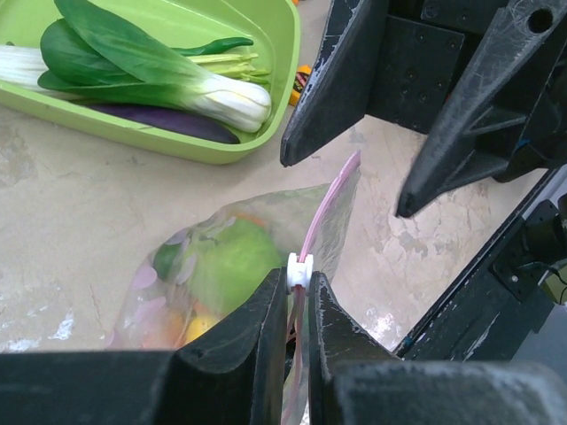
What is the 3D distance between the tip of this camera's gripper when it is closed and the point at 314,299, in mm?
40

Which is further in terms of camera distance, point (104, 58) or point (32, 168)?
point (32, 168)

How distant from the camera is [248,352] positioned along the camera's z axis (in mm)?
72

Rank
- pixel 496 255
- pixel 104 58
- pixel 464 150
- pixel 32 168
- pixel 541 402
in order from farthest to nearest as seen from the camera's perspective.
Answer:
pixel 496 255 → pixel 32 168 → pixel 104 58 → pixel 464 150 → pixel 541 402

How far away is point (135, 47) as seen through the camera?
0.398 m

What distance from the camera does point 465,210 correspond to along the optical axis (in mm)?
565

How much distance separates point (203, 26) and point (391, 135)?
31.8 cm

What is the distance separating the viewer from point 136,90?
40.7 centimetres

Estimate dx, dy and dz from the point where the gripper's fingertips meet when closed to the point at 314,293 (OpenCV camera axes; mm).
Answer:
(3, -1, -33)

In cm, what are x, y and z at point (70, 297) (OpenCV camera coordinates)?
(-20.8, 8.3, 39.3)

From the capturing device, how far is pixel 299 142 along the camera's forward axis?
14.6 cm

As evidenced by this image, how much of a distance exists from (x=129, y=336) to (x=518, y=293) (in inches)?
19.99

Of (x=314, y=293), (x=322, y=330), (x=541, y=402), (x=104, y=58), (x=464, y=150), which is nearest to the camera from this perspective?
(x=541, y=402)

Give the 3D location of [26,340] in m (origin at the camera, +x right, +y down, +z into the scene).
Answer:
(-0.235, 0.118, 0.371)

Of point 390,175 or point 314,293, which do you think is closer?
point 314,293

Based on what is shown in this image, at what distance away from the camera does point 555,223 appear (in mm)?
507

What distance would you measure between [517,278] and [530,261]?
0.034 m

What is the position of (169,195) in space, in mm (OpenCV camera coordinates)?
(-130, -20, 456)

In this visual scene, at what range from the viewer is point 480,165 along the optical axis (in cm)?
15.1

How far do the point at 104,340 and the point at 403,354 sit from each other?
0.331m

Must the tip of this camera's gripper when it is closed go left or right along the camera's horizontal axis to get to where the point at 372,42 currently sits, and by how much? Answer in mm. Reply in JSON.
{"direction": "right", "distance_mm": 33}

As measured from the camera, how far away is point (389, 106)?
194mm

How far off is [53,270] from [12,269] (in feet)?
0.111

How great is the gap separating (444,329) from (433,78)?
1.299ft

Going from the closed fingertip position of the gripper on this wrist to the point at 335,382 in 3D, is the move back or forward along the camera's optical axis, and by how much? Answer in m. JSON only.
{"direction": "back", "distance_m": 0.117}

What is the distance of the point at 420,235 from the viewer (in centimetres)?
52.7
